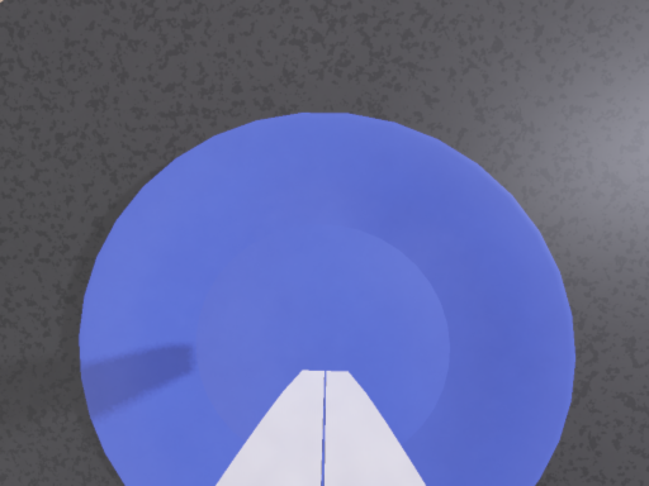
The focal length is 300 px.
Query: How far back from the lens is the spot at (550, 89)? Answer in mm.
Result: Approximately 162 millimetres.
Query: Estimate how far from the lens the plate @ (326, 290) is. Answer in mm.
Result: The depth is 173 millimetres.
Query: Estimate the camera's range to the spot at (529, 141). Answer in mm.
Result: The depth is 165 millimetres.
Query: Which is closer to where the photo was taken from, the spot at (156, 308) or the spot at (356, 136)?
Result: I'd say the spot at (356, 136).
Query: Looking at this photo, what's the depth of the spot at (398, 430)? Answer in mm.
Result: 178 millimetres.
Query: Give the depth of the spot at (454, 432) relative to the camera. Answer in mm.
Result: Its depth is about 172 millimetres.
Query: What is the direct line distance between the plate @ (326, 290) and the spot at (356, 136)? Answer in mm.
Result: Estimated: 84 millimetres.
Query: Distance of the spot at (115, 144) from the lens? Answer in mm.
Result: 174 millimetres from the camera.
